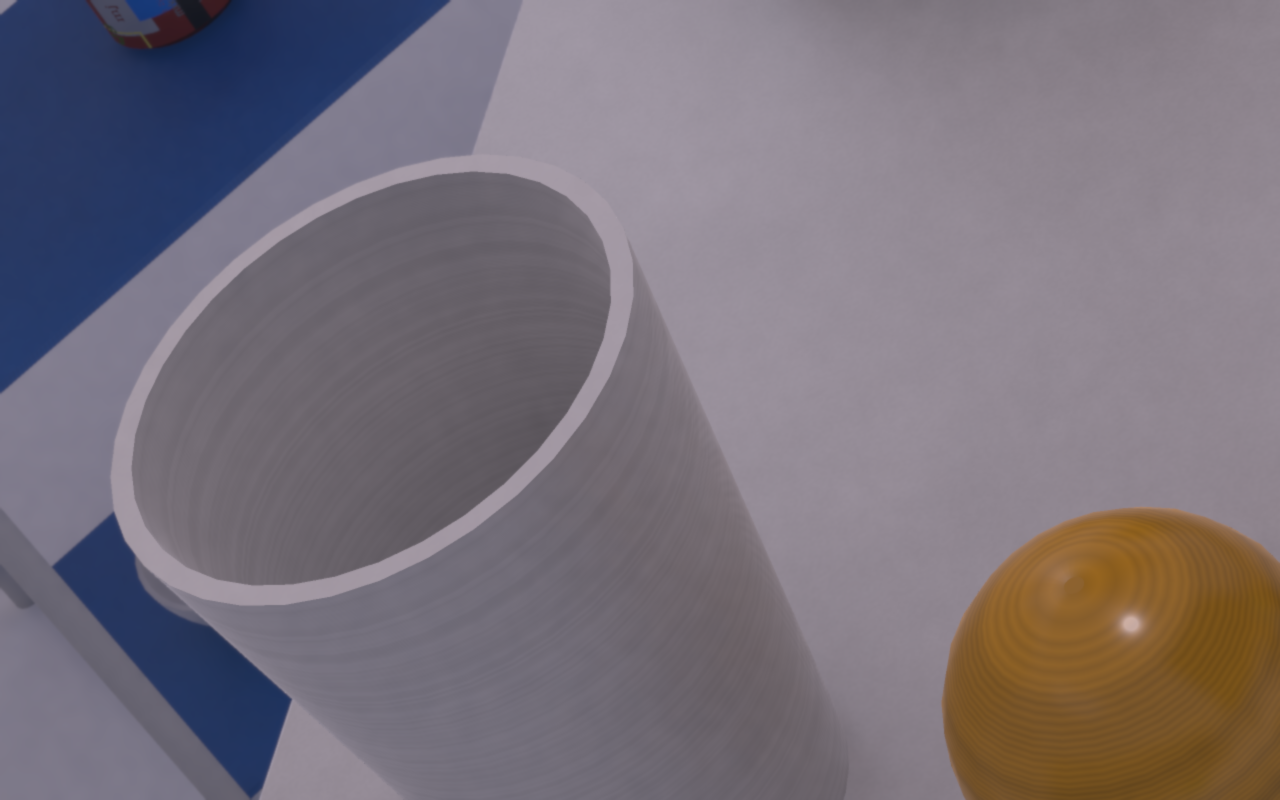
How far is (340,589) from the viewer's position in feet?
1.414

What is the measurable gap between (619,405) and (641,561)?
0.073 ft

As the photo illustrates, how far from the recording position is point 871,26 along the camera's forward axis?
61.2cm

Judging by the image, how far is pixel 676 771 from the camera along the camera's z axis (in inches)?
18.57

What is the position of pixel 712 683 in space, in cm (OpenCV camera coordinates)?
(0.9, 3.6, 46.9)

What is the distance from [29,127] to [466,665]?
145.1cm

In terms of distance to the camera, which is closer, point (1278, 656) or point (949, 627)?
point (1278, 656)

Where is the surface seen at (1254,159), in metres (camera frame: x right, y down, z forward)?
(0.092, -0.036, 0.552)

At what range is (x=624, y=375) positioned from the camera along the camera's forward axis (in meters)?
0.439

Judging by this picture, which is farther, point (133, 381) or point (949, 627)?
point (133, 381)

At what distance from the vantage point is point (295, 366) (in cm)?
48.9

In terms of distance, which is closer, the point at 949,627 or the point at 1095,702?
the point at 1095,702

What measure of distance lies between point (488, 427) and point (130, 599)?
157.3cm

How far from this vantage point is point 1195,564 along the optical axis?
17.47 inches

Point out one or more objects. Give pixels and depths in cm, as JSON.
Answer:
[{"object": "cup", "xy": [409, 423], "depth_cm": 50.0}]

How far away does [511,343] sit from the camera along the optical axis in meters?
0.493

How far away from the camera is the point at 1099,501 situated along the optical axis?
52.0cm

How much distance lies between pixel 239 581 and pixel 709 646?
0.202 ft
